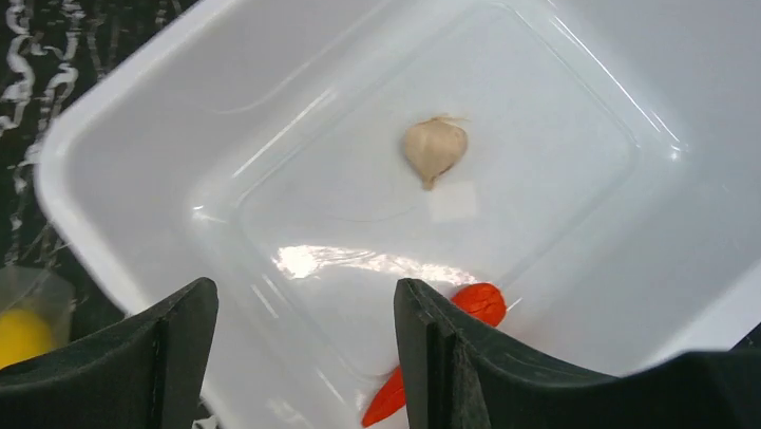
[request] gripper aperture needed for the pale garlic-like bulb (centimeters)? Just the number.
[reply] 4.6
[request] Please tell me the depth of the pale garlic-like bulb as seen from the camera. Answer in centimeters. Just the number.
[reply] 34.9
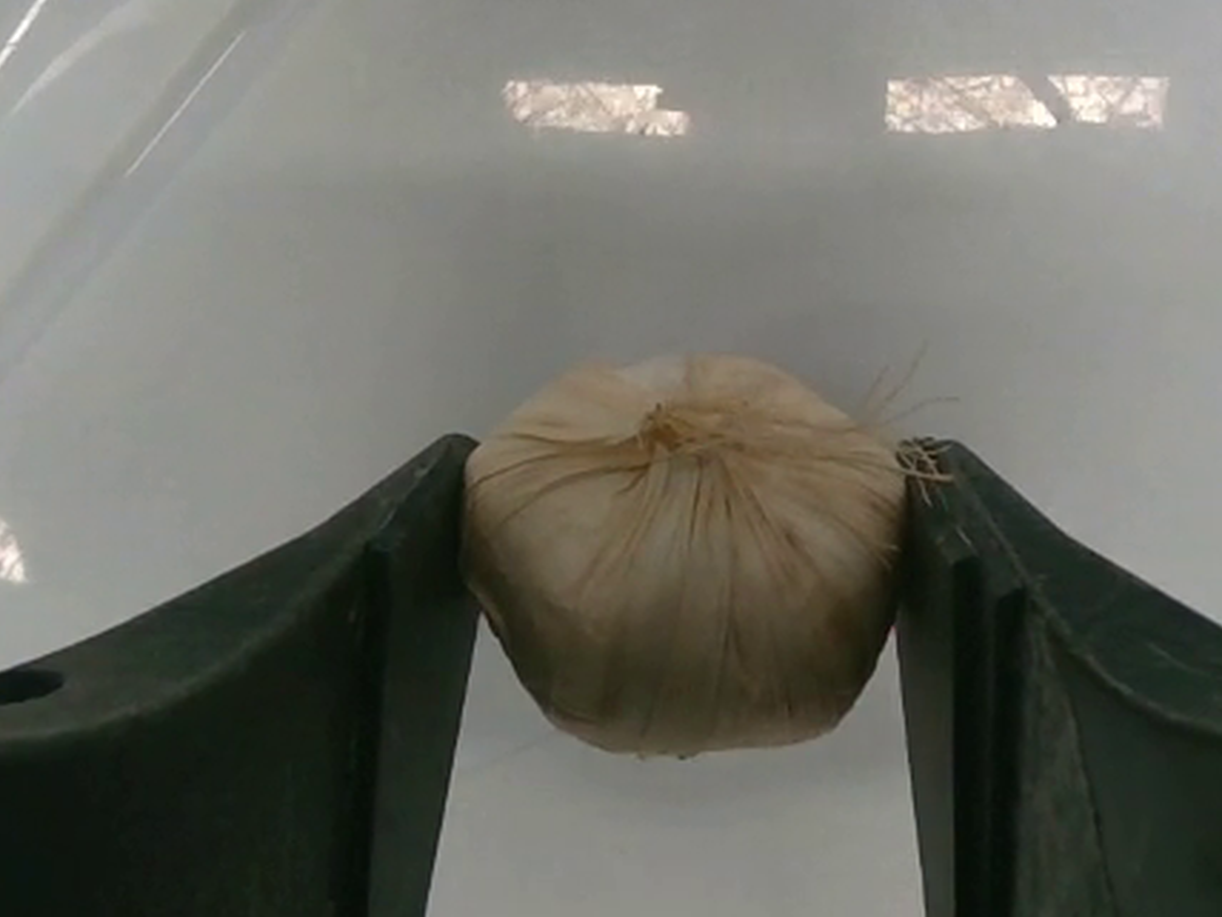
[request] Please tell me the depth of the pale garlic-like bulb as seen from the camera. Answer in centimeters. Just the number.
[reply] 11.9
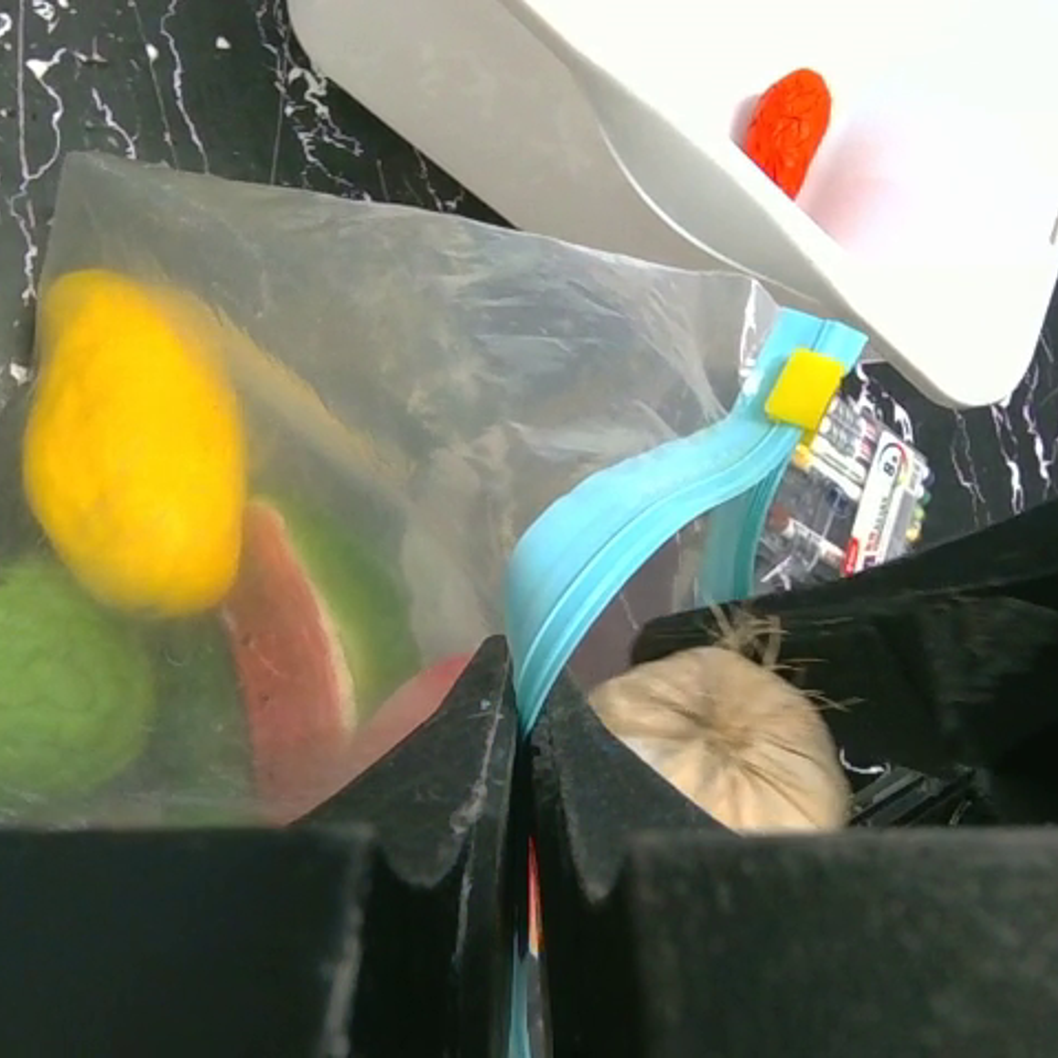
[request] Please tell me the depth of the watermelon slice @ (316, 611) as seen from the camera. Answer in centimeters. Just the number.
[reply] 28.3
